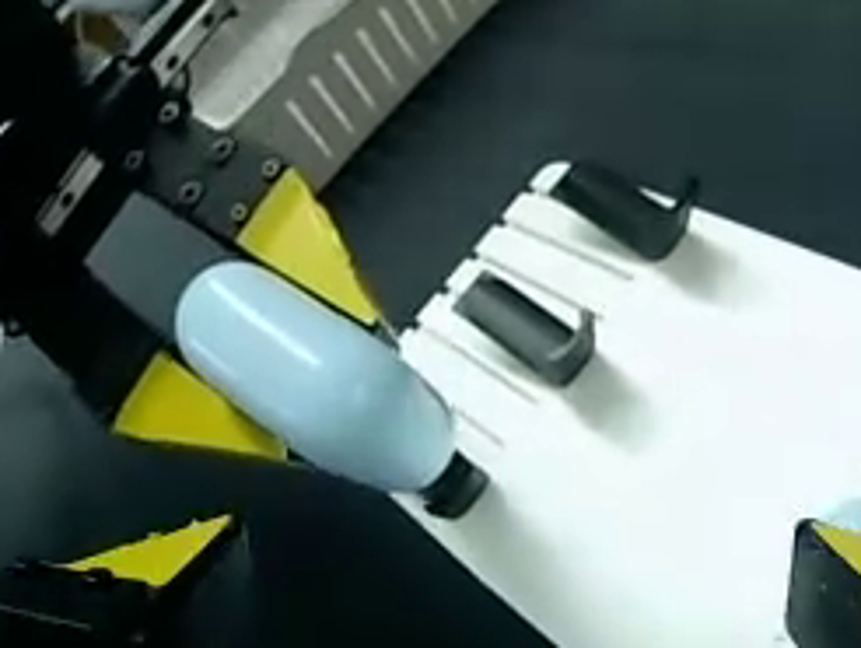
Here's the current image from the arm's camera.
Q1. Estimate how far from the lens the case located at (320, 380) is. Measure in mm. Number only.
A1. 115

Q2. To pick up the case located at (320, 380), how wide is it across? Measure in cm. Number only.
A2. 2.3

